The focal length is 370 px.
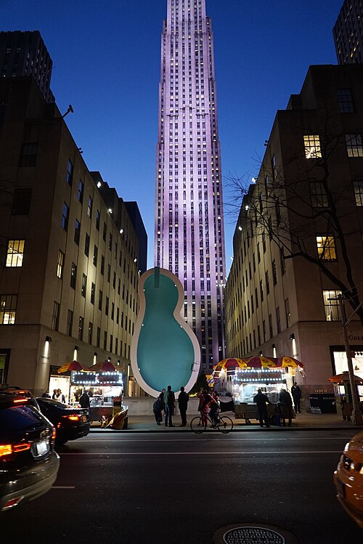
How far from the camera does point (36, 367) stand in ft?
85.0

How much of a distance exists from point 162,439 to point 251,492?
8507mm

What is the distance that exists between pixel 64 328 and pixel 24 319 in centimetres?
527

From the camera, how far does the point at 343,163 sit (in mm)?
31859

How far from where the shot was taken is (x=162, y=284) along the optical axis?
85.9ft

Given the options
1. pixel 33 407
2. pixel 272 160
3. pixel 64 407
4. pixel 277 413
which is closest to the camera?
pixel 33 407

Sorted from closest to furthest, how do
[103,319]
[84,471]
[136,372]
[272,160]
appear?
[84,471]
[136,372]
[272,160]
[103,319]

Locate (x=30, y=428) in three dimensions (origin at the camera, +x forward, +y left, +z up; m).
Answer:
(5.37, 2.23, -2.31)

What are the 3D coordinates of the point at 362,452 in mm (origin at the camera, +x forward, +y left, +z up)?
(4363, -2164, -2159)

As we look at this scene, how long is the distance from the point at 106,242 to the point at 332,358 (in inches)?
1233

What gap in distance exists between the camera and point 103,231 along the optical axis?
1829 inches

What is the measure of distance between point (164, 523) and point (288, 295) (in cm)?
2805

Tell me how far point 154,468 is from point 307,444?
6.21 m

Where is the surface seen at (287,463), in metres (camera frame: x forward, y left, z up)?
(8.91, -2.60, -4.66)

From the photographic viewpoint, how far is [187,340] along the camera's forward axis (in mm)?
25297

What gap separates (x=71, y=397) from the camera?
27.5 metres

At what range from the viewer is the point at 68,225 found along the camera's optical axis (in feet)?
110

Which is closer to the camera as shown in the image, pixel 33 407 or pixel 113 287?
pixel 33 407

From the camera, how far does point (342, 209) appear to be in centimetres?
3084

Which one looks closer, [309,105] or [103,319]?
[309,105]

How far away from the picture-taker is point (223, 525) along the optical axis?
4.94 meters

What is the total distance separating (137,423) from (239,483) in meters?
15.3

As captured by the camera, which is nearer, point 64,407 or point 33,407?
point 33,407
